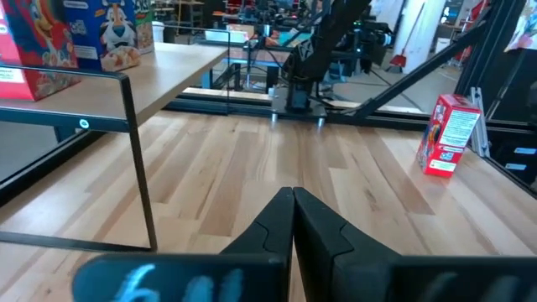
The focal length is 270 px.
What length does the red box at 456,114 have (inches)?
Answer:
5.3 inches
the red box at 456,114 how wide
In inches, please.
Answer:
2.7 inches
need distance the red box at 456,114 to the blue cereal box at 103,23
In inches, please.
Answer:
19.0 inches
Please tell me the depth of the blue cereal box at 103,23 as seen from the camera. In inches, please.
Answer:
11.6 inches
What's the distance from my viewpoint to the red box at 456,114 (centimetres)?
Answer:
40.6 centimetres
